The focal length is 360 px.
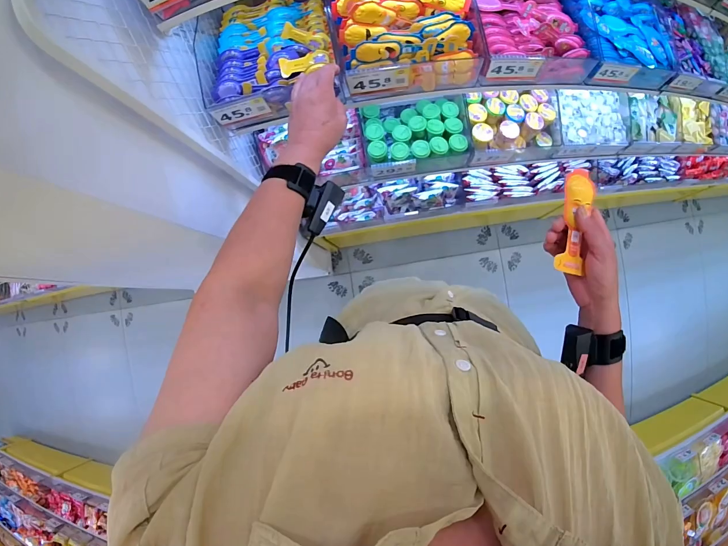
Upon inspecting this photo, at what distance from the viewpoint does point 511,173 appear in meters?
0.900

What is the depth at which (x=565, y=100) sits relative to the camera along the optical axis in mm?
662

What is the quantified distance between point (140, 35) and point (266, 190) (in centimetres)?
26.5

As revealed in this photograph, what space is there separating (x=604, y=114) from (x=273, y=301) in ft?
2.779

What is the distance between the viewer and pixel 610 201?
4.372 feet

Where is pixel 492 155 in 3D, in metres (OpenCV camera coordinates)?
(0.278, -0.251, 0.700)

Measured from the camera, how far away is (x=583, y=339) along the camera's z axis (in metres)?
0.324

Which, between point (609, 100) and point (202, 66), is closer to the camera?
point (202, 66)

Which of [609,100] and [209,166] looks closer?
[209,166]

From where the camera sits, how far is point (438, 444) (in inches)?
6.59

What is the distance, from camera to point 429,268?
4.819 ft

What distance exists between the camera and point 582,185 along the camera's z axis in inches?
13.88

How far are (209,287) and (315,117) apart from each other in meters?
0.249

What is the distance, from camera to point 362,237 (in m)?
1.391

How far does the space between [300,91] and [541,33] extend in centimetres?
39.7

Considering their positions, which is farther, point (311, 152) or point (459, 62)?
point (459, 62)

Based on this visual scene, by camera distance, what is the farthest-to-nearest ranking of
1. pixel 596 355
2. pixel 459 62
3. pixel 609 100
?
pixel 609 100, pixel 459 62, pixel 596 355

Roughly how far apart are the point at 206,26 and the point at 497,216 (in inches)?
49.09

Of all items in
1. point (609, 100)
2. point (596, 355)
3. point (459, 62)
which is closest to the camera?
point (596, 355)

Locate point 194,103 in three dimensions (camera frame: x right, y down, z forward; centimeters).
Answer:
(-25.1, -25.4, 44.4)

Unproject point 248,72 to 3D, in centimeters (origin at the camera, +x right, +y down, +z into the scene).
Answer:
(-18.3, -32.7, 49.0)

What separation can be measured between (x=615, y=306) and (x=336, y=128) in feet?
1.313

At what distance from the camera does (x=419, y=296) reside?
408mm
